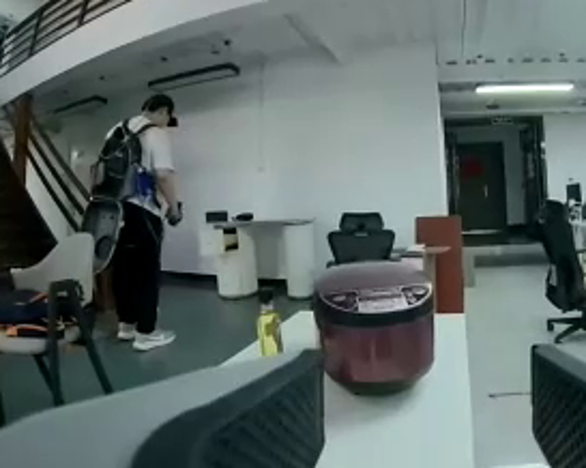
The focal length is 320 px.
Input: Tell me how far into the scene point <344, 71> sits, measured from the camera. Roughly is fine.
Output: 3.2m
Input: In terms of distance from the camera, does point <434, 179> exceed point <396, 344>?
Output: yes
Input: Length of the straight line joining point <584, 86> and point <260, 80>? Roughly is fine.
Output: 4.2m
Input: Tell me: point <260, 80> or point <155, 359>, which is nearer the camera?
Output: point <155, 359>
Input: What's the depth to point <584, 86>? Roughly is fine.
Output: 2.8m
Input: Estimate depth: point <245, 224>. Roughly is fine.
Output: 3.3m
